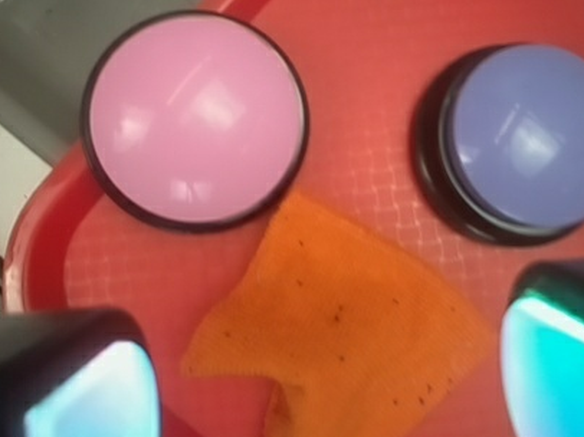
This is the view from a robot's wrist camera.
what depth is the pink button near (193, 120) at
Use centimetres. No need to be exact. 16
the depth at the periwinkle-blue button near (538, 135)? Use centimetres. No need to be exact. 18
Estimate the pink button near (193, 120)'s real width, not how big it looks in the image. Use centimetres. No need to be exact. 8
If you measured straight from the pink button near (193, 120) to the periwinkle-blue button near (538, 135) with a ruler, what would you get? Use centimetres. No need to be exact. 13
